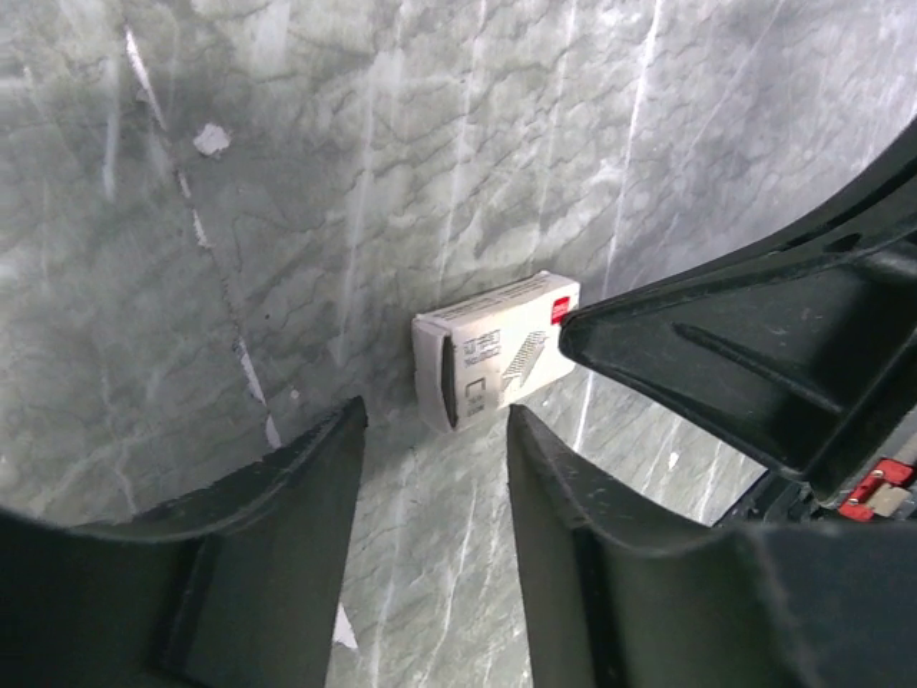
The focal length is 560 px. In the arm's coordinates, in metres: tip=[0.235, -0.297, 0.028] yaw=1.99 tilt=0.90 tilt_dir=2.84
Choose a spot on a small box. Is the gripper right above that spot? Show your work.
Small box: at (485, 350)
Where the gripper would land: (399, 397)
Error right in the picture ~ 0.020 m
Error up in the picture ~ 0.014 m
Picture right, in the arm's axes = (cos(yaw), sin(yaw)) = (cos(1.99), sin(1.99)) = (-0.407, 0.913)
Picture up, in the arm's axes = (-sin(yaw), cos(yaw)) = (-0.913, -0.407)
Move = error right * picture right + error up * picture up = 0.020 * (-0.407, 0.913) + 0.014 * (-0.913, -0.407) = (-0.021, 0.013) m
Target = tip + move = (0.235, -0.297) + (-0.021, 0.013) = (0.214, -0.284) m
Length of the move = sqrt((-0.021)**2 + 0.013**2) = 0.025 m
Lined up (within 0.02 m)? 0.025 >= 0.02, so no
